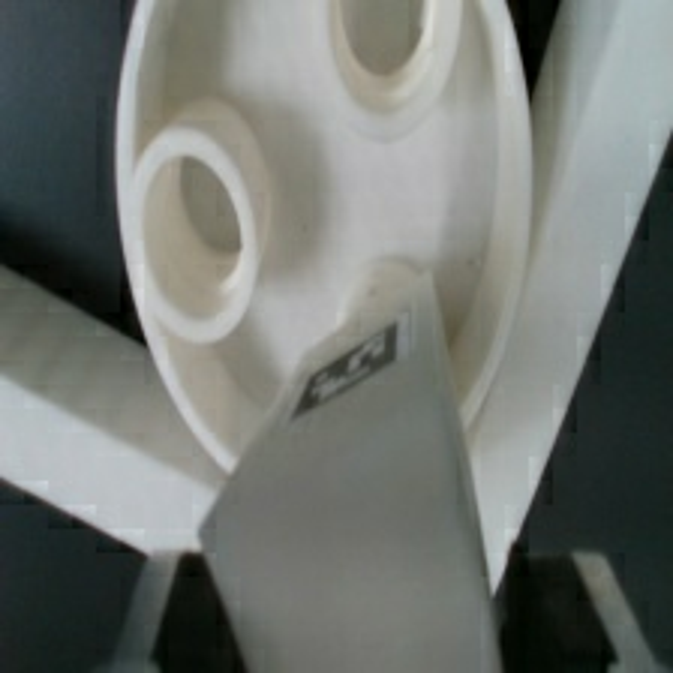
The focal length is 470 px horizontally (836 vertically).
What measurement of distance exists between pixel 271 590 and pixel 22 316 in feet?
0.40

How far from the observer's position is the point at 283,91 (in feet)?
0.43

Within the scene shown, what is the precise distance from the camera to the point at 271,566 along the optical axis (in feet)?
0.20

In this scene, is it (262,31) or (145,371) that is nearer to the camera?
(262,31)

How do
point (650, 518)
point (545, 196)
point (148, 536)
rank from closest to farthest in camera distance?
point (545, 196)
point (148, 536)
point (650, 518)

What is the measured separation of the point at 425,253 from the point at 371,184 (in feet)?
0.07

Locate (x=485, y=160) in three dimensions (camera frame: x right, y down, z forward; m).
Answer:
(0.040, -0.027, 0.133)

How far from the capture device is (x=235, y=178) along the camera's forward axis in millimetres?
117

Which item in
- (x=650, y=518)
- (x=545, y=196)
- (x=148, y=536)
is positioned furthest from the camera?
(x=650, y=518)

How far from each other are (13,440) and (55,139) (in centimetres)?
5.1

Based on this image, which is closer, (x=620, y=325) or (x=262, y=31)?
(x=262, y=31)

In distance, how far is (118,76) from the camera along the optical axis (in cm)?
13.9

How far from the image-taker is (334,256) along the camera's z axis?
0.14 m

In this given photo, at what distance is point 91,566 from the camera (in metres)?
0.19

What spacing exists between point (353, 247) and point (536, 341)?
53 mm

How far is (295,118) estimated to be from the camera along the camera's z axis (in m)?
0.13

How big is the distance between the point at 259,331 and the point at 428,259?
5.3cm

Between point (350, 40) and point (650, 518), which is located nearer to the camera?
point (350, 40)

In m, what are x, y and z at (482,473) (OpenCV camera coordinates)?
(0.040, 0.023, 0.135)

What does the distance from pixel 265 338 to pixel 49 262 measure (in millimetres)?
72

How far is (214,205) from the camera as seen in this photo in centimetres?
14.0

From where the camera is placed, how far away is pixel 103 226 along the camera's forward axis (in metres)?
0.15

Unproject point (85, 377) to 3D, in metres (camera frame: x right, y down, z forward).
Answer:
(-0.076, 0.008, 0.141)
